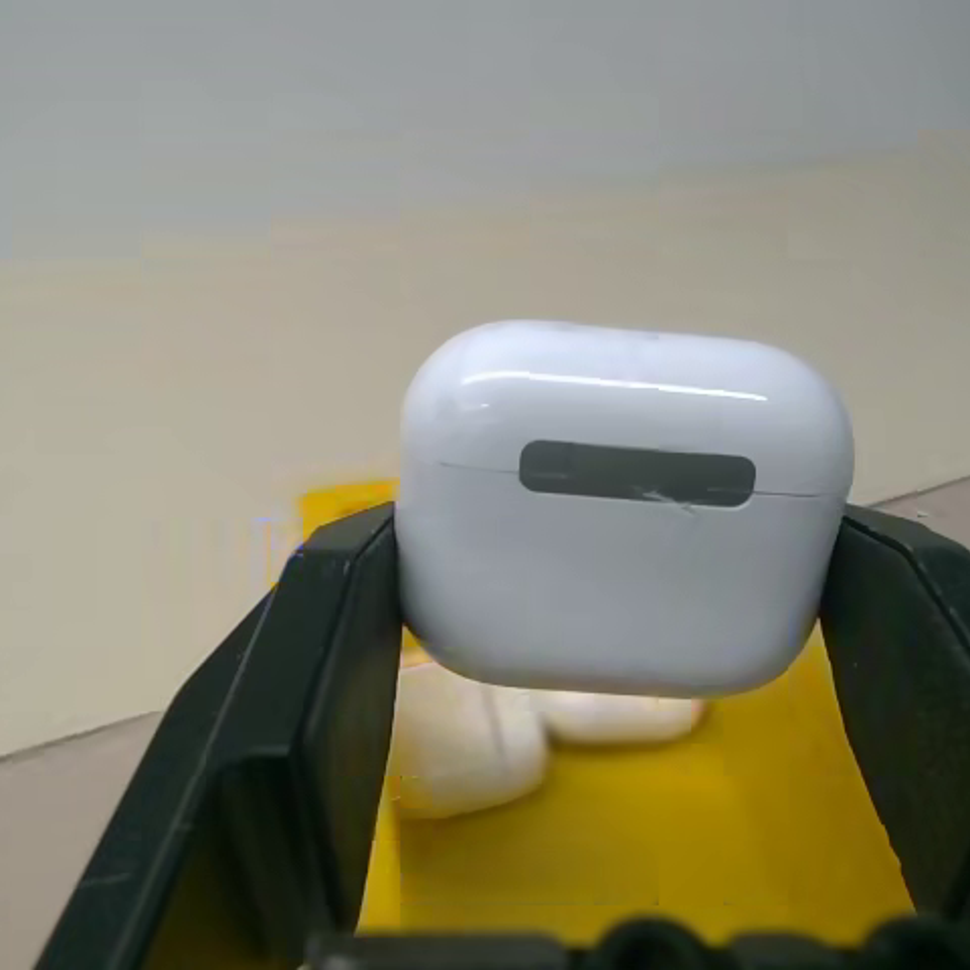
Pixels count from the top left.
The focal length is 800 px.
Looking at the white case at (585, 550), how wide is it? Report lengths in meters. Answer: 0.048
